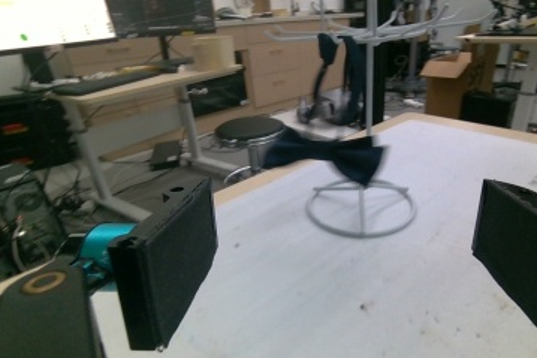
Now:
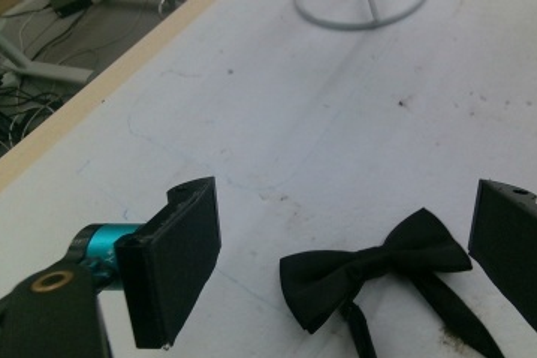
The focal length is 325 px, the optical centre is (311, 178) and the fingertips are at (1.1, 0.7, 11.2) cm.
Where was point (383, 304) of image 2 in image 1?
out of view
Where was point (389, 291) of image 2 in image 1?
out of view
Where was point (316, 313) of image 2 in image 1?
out of view
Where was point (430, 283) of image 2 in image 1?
out of view
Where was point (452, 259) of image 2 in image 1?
out of view
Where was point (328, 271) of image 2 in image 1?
out of view
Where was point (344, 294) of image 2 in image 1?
out of view
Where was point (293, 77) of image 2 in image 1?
[283, 262]
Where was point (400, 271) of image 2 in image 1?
out of view
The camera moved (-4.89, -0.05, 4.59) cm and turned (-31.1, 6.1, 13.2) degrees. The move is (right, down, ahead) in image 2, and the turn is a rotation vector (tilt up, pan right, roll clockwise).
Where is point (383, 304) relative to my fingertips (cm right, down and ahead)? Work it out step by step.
Match in image 1: out of view, so can't triangulate
Depth by eye: about 17.4 cm
Right of the camera = (x - centre x) * depth / focal length = (383 - 311) * 17.4 / 325 = 3.9 cm
Down from the camera = (y - centre y) * depth / focal length = (304 - 178) * 17.4 / 325 = 6.7 cm
Offset = (right, down, depth) - fingertips = (3.9, 6.7, 17.4) - (1.1, 0.7, 11.2) = (2.8, 6.0, 6.2) cm
Is that point where the fingertips would close? no
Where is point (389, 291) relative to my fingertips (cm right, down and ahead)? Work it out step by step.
Match in image 1: out of view, so can't triangulate
Depth by eye: about 17.7 cm
Right of the camera = (x - centre x) * depth / focal length = (389 - 311) * 17.7 / 325 = 4.2 cm
Down from the camera = (y - centre y) * depth / focal length = (291 - 178) * 17.7 / 325 = 6.2 cm
Offset = (right, down, depth) - fingertips = (4.2, 6.2, 17.7) - (1.1, 0.7, 11.2) = (3.1, 5.5, 6.5) cm
Is that point where the fingertips would close? no
